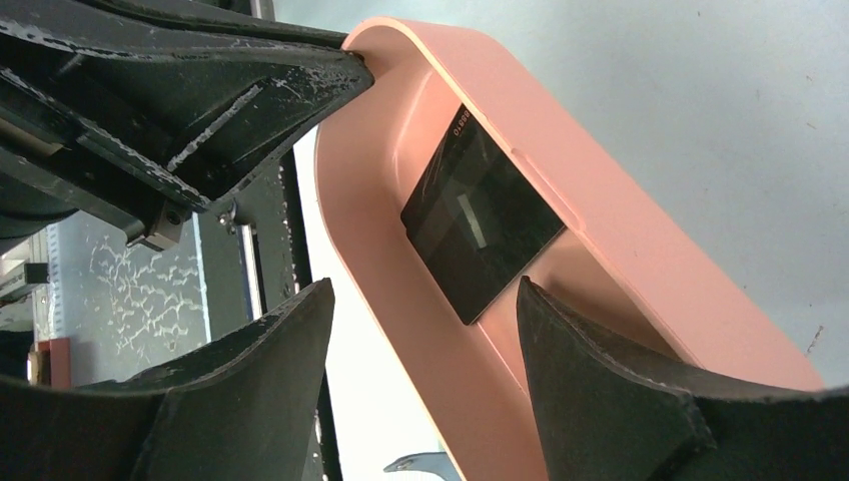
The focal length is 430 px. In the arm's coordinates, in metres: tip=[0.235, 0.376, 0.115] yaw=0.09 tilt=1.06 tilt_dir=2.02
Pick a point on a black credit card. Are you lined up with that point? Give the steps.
Black credit card: pixel (479, 219)
Spot straight below the gripper: (465, 286)
Gap right in the picture ≈ 0.012 m
Gap up in the picture ≈ 0.025 m
Picture right, in the arm's axes = (cos(yaw), sin(yaw)) = (cos(0.09), sin(0.09)) = (0.996, 0.090)
Picture up, in the arm's axes = (-sin(yaw), cos(yaw)) = (-0.090, 0.996)
Move = gap right · picture right + gap up · picture up = 0.012 · (0.996, 0.090) + 0.025 · (-0.090, 0.996) = (0.010, 0.026) m
Goal = tip + move = (0.235, 0.376) + (0.010, 0.026) = (0.245, 0.402) m
Distance to move = √(0.010² + 0.026²) = 0.028 m
Lined up (within 0.02 m)? 0.028 ≥ 0.02, so no
